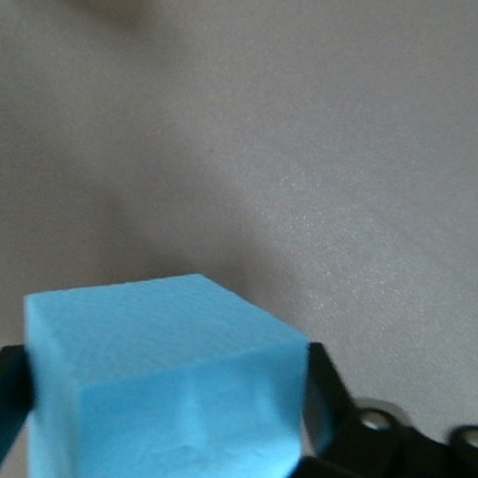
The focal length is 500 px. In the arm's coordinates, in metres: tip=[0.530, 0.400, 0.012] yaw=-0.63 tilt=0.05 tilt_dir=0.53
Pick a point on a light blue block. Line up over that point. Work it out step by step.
Light blue block: at (169, 382)
Spot straight below the gripper: (163, 356)
Offset right in the image ≈ 0.004 m
Offset up in the image ≈ 0.019 m, after correcting for the viewing angle (in raw pixels, the point is below the landing spot)
Image right, in the arm's axes = (cos(yaw), sin(yaw)) = (cos(-0.63), sin(-0.63)) = (0.808, -0.589)
Image up, in the arm's axes = (-sin(yaw), cos(yaw)) = (0.589, 0.808)
Move = offset right * image right + offset up * image up = 0.004 * (0.808, -0.589) + 0.019 * (0.589, 0.808) = (0.014, 0.013) m
Target = tip + move = (0.530, 0.400) + (0.014, 0.013) = (0.544, 0.413) m
Distance to move = sqrt(0.014^2 + 0.013^2) = 0.019 m
Lined up before moving (within 0.02 m)? 0.019 < 0.02, so yes
